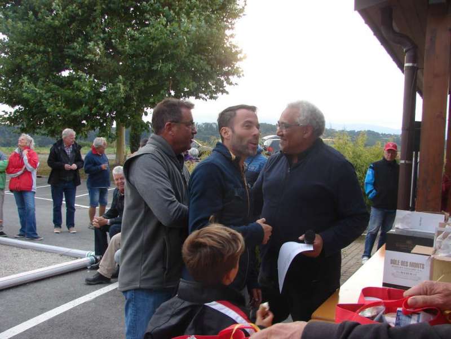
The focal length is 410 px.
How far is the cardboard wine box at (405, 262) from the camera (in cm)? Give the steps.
Edge pixels: (410, 230), (405, 289)
True size across the view ≈ 30.6 cm
Apparent size = √((410 − 405)² + (289 − 230)²) = 59 px
Distance = focal length × true size / apparent size = 410 × 30.6 / 59 = 212.6 cm
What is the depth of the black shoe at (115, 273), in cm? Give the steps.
Edge pixels: (118, 264), (111, 278)
True size across the view ≈ 19.6 cm
Apparent size = √((118 − 111)² + (278 − 264)²) = 16 px
Distance = focal length × true size / apparent size = 410 × 19.6 / 16 = 502.3 cm
